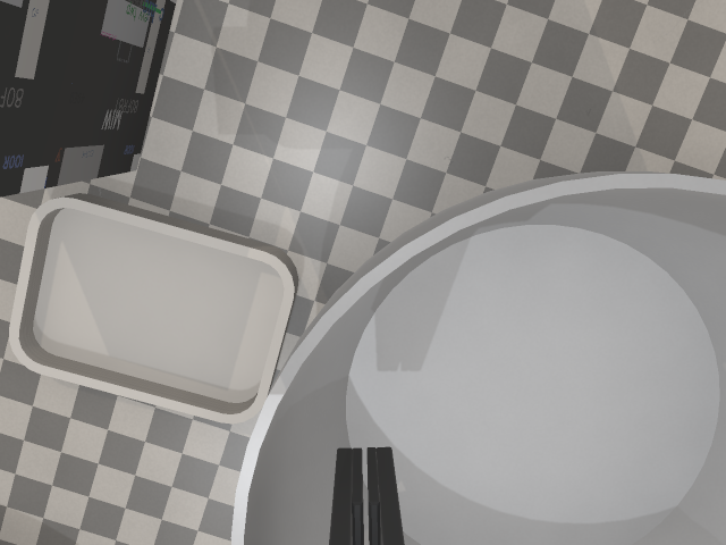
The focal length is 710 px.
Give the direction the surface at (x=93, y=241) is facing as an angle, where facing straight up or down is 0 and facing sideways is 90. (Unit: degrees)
0 degrees
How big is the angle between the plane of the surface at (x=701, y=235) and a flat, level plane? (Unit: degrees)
74 degrees
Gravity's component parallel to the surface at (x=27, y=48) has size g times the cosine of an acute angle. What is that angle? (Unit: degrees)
0 degrees
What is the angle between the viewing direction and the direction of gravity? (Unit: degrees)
12 degrees
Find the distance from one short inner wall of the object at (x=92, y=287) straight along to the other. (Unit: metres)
0.065 metres
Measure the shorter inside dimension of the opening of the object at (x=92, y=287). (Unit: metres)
0.043 metres
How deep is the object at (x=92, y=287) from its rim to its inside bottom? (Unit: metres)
0.008 metres
